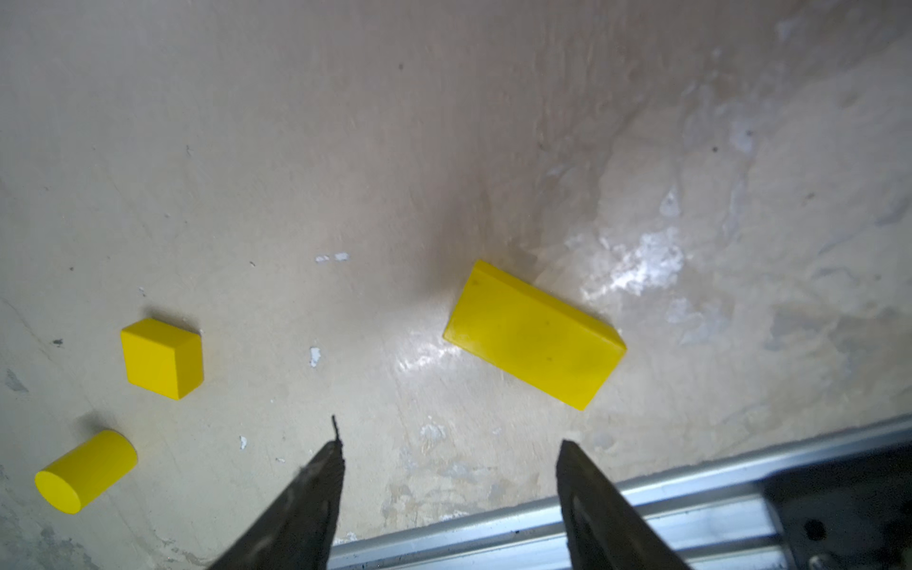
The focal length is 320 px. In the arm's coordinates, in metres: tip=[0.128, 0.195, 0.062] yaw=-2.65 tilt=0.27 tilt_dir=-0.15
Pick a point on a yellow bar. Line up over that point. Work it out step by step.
Yellow bar: pixel (533, 335)
Where the gripper would land: (472, 365)
Gap right in the picture ≈ 0.024 m
Gap up in the picture ≈ 0.023 m
Picture right, in the arm's axes = (cos(yaw), sin(yaw)) = (cos(-2.65), sin(-2.65)) = (-0.882, -0.472)
Picture up, in the arm's axes = (-sin(yaw), cos(yaw)) = (0.472, -0.882)
Move = gap right · picture right + gap up · picture up = 0.024 · (-0.882, -0.472) + 0.023 · (0.472, -0.882) = (-0.010, -0.032) m
Target = tip + move = (0.128, 0.195) + (-0.010, -0.032) = (0.118, 0.163) m
Length of the move = √((-0.010)² + (-0.032)²) = 0.034 m
Already lined up (within 0.02 m)? 0.034 ≥ 0.02, so no
